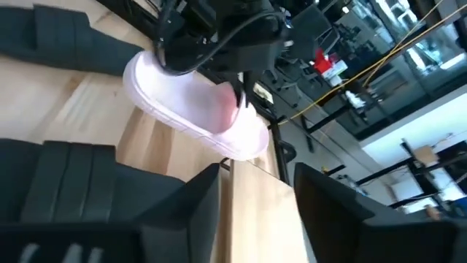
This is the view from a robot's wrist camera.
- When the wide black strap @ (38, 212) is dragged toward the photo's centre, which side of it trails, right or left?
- Left
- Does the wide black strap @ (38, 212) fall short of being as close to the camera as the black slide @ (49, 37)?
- No
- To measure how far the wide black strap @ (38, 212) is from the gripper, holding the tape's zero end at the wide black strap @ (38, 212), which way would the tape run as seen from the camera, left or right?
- Right
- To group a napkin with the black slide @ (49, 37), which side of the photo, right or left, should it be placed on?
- Left
